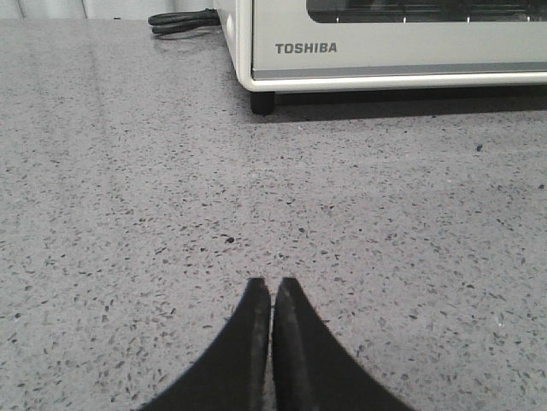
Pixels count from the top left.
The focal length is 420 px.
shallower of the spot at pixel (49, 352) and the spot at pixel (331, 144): spot at pixel (49, 352)
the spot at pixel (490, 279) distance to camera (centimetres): 17.8
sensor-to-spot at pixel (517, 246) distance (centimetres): 19.4
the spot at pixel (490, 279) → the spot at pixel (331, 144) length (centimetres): 12.1
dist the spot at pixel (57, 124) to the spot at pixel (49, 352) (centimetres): 18.9
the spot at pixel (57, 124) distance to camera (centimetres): 29.4
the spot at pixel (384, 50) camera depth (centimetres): 27.8
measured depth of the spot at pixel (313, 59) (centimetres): 27.1
